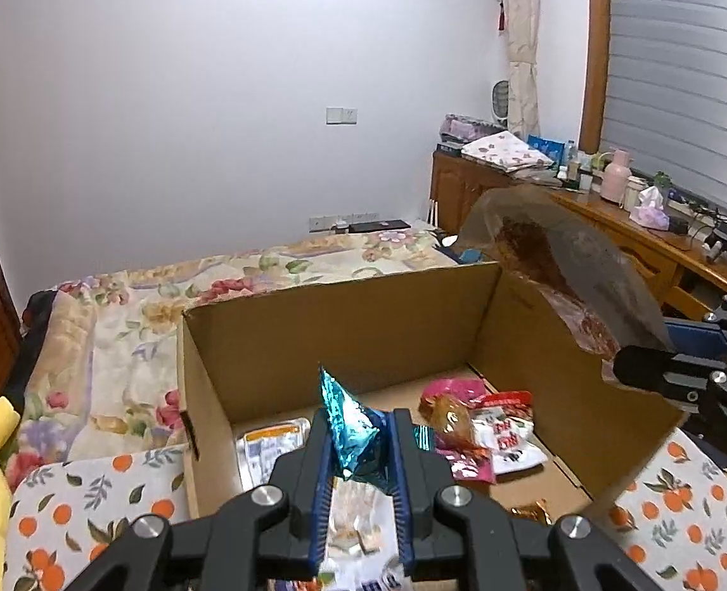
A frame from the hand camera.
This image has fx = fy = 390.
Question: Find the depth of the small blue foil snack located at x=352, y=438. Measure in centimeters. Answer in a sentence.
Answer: It's 10.7 centimeters away.

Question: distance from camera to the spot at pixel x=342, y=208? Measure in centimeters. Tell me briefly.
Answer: Looks like 216.4 centimeters.

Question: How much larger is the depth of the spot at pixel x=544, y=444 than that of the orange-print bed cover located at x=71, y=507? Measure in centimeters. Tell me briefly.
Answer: About 9.9 centimeters.

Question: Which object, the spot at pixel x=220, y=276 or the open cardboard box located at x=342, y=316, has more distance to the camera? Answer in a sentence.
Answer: The more distant is the spot at pixel x=220, y=276.

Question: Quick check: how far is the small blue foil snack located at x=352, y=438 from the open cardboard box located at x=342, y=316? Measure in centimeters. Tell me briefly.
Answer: Estimated: 22.2 centimeters.

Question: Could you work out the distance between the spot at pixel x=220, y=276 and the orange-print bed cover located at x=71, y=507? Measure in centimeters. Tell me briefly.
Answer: About 99.6 centimeters.

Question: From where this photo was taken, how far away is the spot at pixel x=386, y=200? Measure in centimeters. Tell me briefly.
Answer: Approximately 225.0 centimeters.

